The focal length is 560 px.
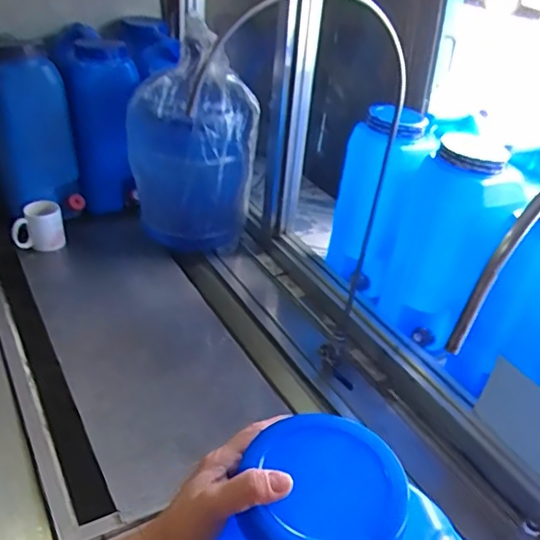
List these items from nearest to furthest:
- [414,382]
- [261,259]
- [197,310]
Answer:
[414,382] → [197,310] → [261,259]

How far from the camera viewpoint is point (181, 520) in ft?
1.211

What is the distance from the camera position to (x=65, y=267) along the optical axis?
1.391 m

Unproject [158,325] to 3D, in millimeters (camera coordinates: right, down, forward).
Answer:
(-232, 116, 1163)

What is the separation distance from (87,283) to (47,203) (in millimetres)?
216

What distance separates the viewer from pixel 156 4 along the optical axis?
1.662 metres

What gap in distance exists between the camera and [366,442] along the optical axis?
0.406 metres

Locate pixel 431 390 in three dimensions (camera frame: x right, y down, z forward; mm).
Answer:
(312, 235, 1076)

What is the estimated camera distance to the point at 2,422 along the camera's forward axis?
40.26 inches

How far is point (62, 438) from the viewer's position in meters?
1.013

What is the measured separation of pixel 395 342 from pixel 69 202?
97.0 cm

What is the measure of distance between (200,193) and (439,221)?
0.569m

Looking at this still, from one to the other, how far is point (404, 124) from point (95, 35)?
82.2 centimetres

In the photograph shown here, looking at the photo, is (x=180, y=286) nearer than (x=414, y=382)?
No

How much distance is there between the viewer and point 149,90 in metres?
1.282

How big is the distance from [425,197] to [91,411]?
76.0 centimetres

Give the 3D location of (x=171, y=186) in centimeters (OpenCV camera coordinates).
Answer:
(-23.9, -20.3, 137.4)

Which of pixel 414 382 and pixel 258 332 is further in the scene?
pixel 258 332

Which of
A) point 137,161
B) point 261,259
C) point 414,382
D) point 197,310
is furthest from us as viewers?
point 261,259

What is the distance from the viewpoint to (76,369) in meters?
1.063

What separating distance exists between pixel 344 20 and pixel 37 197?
92.2cm

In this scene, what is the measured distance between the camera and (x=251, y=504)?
0.362 m

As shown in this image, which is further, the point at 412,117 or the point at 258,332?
the point at 258,332
